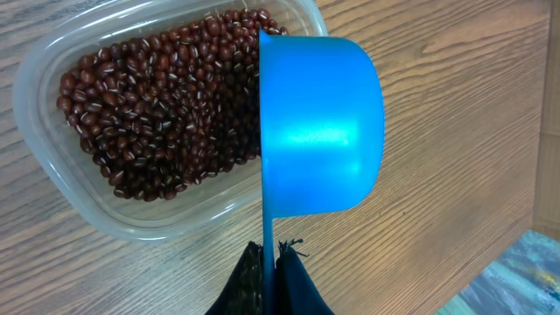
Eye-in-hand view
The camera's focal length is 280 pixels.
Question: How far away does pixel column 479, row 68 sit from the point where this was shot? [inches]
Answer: 14.1 inches

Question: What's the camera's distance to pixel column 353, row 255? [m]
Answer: 0.340 meters

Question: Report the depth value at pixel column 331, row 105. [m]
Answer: 0.100 meters

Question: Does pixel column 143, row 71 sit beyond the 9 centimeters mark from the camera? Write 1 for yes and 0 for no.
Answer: 1

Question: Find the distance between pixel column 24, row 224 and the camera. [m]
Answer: 0.184 meters

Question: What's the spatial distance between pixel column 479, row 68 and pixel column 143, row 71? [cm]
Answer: 39.3 centimeters

